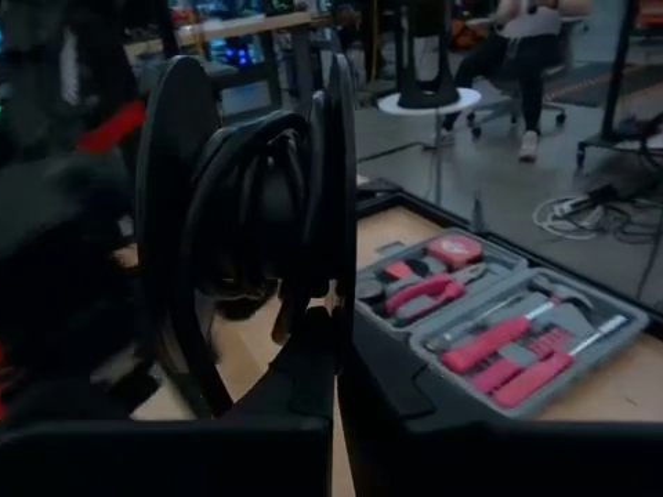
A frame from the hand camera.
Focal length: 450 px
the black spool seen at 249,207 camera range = 0.103 m
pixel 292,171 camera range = 0.105 m
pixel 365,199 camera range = 0.767 m
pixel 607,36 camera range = 4.406 m
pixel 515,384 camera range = 0.398 m
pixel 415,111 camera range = 1.834 m
